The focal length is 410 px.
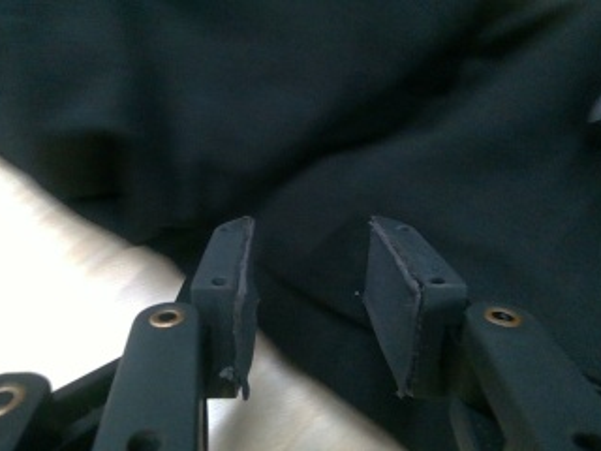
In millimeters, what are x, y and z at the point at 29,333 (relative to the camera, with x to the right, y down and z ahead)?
(-81, 32, 116)

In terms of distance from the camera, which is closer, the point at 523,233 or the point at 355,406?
the point at 355,406

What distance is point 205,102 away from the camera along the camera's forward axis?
0.117m

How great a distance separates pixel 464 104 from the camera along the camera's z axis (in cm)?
15.9

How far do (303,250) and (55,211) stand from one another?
83mm

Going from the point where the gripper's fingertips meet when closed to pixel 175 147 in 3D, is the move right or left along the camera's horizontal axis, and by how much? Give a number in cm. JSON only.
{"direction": "left", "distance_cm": 3.9}

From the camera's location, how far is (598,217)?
0.154m

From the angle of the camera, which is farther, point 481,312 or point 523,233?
point 523,233

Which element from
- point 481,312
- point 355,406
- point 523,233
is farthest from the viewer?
point 523,233

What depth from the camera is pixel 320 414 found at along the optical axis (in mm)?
97

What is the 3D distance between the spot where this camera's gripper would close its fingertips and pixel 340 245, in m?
0.020

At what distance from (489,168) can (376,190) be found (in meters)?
0.046

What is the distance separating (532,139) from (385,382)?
0.112m

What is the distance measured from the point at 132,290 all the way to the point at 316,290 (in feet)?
0.173

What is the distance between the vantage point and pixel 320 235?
0.134 m

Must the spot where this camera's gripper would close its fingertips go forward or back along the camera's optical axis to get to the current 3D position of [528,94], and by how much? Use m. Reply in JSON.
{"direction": "forward", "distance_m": 0.042}

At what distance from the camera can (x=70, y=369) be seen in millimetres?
91

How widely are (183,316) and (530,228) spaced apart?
129 mm

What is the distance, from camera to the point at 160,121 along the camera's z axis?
117 mm

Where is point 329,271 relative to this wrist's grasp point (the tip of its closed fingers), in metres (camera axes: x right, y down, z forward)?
(0.007, 0.006, 0.010)

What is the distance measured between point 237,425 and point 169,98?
0.091m

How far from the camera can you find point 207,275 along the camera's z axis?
0.078 metres

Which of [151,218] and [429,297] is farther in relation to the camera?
[151,218]

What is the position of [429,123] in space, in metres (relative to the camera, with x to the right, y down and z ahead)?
(0.048, -0.039, 0.157)

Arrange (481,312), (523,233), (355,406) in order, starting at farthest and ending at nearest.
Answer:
(523,233) → (355,406) → (481,312)

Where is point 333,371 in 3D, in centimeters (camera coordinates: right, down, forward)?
(0.8, 3.7, 10.5)

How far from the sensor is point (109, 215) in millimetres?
127
